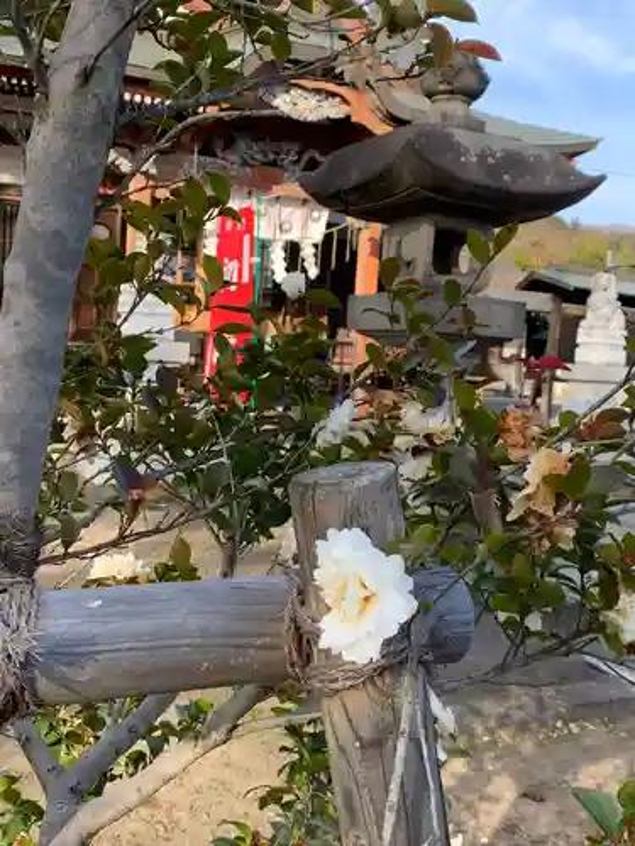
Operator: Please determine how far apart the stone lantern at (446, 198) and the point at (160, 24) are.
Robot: about 227 cm
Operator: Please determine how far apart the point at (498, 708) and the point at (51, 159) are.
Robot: about 264 cm
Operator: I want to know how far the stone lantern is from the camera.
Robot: about 476 cm
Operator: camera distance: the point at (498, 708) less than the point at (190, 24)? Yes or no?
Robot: no
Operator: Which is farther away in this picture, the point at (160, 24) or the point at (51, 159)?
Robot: the point at (160, 24)
